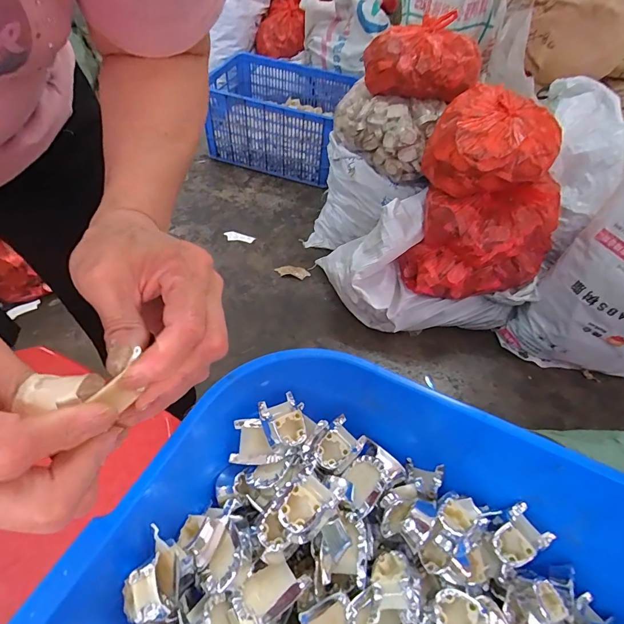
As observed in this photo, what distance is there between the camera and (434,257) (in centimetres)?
103.9

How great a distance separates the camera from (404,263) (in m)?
1.100

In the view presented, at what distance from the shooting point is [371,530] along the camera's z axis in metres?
0.332

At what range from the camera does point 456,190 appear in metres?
0.912

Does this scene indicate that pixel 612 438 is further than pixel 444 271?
No

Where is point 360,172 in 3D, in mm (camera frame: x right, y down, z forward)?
(151, -437, 1162)

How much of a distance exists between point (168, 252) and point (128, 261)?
20mm

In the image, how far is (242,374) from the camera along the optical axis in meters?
0.354

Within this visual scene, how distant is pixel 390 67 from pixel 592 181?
2.092ft

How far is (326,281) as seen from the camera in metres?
1.261

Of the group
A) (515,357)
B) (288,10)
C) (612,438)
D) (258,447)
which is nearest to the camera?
(258,447)

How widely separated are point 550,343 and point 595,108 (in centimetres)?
65.8

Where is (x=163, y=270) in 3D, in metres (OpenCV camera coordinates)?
(-0.075, -0.021, 0.187)

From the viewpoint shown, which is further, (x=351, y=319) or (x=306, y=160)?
(x=306, y=160)

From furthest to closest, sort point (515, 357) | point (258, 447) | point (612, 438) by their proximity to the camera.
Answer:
point (515, 357) → point (612, 438) → point (258, 447)

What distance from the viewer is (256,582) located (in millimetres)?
288

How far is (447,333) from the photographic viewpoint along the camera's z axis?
1227mm

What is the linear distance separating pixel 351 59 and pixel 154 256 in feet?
6.032

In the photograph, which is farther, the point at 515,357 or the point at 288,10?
the point at 288,10

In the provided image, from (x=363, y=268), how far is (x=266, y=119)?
864mm

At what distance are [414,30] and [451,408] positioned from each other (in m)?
1.108

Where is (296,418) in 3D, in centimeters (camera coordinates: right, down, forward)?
(-1.4, 10.0, 35.0)

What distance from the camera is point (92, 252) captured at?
190 millimetres
